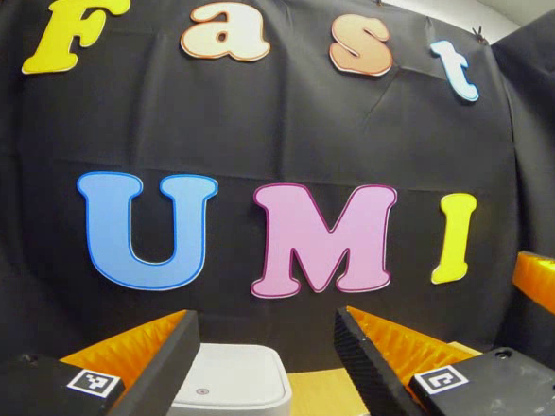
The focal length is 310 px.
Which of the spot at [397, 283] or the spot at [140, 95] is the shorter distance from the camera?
the spot at [140, 95]
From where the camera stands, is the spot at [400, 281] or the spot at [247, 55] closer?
the spot at [247, 55]
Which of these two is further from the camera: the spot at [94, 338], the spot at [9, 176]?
the spot at [94, 338]
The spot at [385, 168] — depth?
72.6 cm
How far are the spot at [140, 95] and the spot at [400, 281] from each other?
85.8 cm
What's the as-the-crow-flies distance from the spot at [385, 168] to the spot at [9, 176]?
98.4 cm
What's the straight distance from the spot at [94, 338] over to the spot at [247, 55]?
94.9 cm
